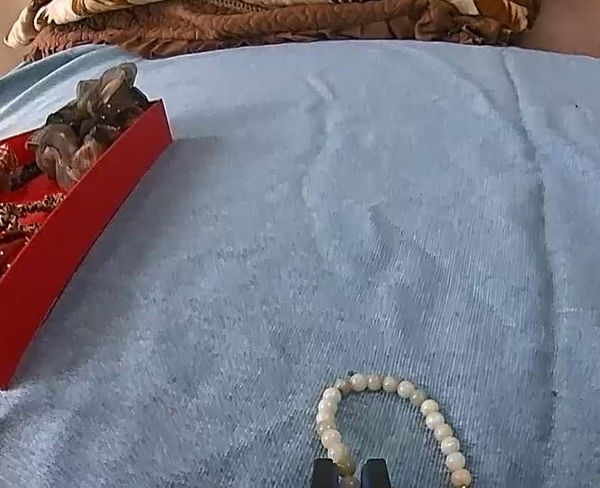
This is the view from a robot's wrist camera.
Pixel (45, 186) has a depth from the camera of 33.1 cm.
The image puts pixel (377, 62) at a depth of 44.2 cm.
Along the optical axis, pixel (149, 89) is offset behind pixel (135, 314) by 28.8 cm.
